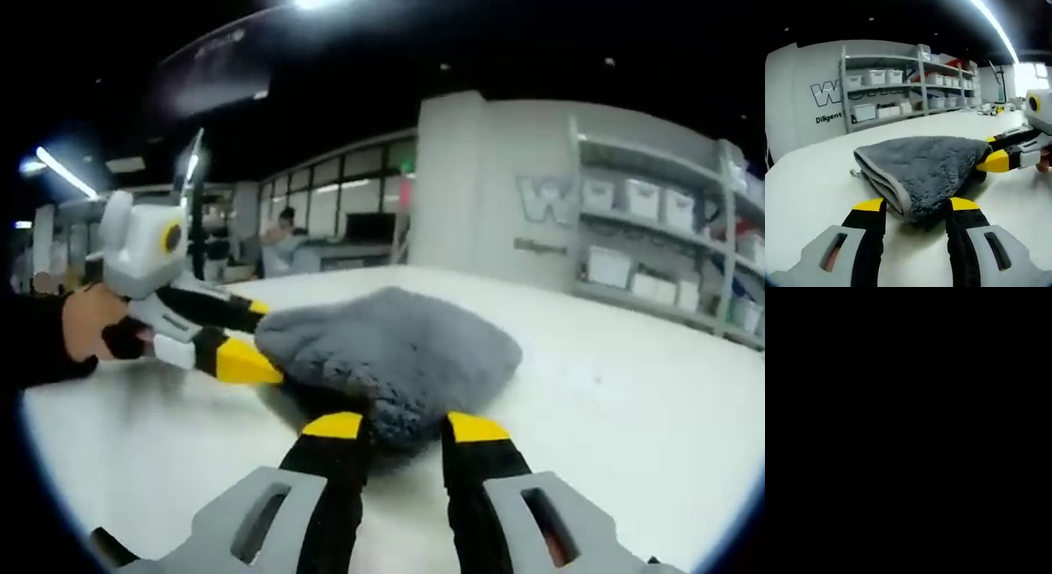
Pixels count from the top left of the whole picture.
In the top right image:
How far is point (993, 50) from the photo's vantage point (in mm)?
2743

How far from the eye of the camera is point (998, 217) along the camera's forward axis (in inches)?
4.20

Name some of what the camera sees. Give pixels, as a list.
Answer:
- folded grey towel [923,167]
- white table [798,198]

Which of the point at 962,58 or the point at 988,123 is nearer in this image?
the point at 988,123

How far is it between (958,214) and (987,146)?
0.126 m

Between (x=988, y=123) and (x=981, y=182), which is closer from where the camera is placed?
(x=981, y=182)

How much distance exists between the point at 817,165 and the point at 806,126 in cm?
228.7

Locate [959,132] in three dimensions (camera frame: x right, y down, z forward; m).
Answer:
(0.201, -0.042, 0.479)

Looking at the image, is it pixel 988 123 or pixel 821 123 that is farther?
pixel 821 123

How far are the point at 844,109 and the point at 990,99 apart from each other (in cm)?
548.0

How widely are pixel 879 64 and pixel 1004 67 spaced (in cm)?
534.7

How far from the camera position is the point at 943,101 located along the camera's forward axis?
3061 millimetres

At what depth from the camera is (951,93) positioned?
12.605 ft

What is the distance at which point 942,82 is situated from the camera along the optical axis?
2894 millimetres

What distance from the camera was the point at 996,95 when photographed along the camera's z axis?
164.97 inches

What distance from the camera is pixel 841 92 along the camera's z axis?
7.106 feet

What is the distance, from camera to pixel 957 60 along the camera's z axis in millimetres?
3759

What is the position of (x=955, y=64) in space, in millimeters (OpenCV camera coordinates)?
(1696, -2896, 3785)
